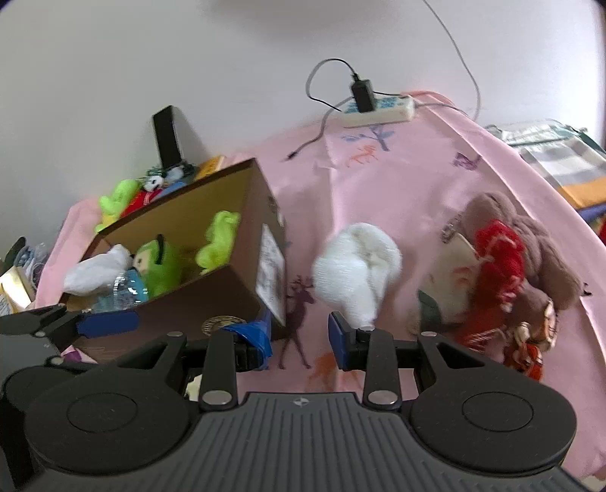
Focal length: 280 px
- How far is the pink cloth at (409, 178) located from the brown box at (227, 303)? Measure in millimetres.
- That's roughly 305 millimeters.
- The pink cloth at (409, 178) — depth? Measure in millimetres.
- I'd estimate 382 millimeters.
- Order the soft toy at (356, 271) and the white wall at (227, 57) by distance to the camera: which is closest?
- Going with the soft toy.
